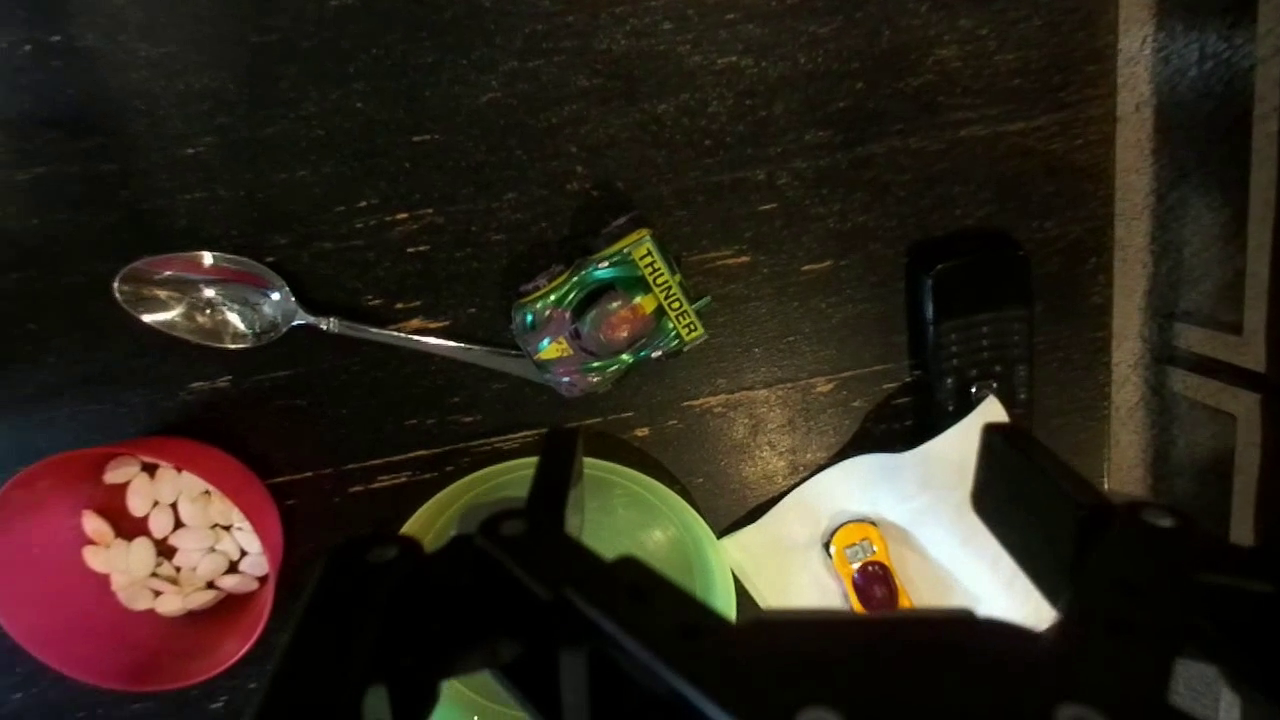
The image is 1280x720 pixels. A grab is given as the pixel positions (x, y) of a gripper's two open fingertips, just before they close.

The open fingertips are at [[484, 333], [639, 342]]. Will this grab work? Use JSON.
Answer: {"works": false, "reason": "finger_hits_object"}

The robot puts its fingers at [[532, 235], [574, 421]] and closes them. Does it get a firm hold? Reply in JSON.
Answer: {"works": true}

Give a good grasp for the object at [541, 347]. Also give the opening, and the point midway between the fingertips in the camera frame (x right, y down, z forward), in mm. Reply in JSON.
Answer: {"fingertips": [[553, 239], [644, 379]], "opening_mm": 77, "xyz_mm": [-20, -24, 334]}

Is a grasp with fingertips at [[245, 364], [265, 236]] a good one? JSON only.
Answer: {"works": true}

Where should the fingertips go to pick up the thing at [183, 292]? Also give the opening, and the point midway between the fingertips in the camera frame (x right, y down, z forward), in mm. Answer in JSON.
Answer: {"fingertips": [[260, 230], [260, 366]], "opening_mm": 63, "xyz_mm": [-175, -29, 335]}

